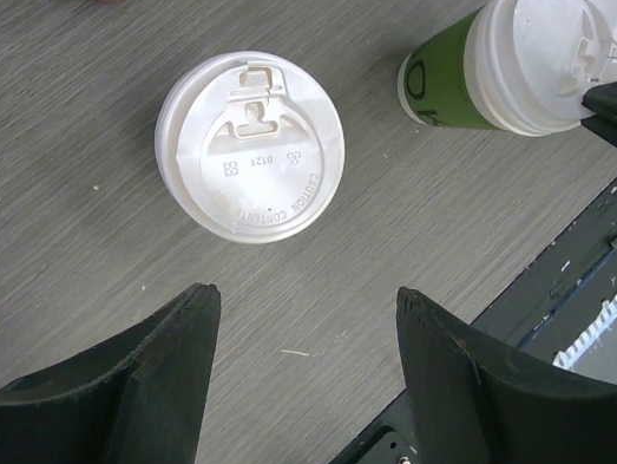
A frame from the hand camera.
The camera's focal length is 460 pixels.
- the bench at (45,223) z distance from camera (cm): 29.3
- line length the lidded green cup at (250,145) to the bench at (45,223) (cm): 16.4
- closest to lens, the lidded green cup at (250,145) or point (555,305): lidded green cup at (250,145)
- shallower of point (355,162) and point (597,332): point (355,162)
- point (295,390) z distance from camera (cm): 36.8
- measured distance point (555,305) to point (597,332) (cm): 7.0
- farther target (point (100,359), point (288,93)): point (288,93)
